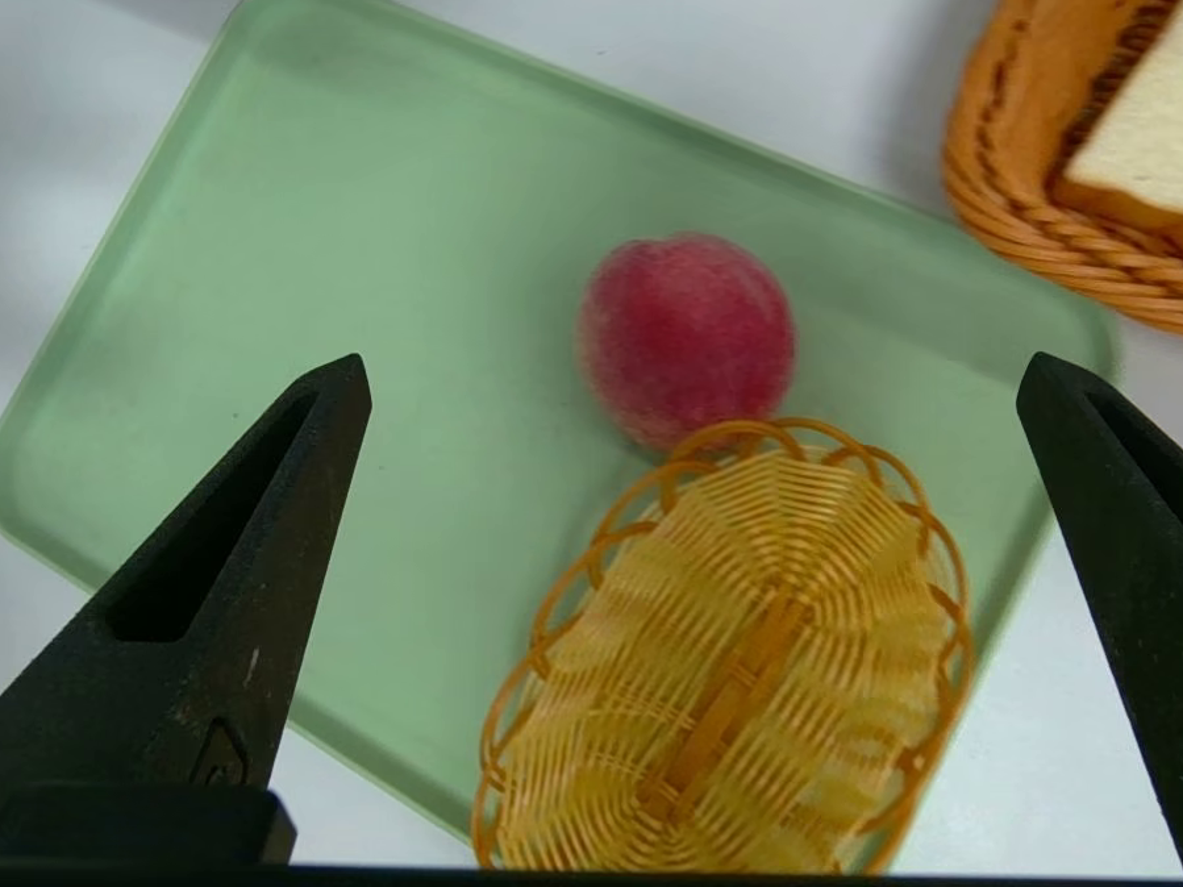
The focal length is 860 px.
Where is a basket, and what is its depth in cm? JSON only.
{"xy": [730, 698], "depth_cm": 28.0}
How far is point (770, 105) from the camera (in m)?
0.33
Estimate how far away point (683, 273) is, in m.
0.25
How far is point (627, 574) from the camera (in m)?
0.27
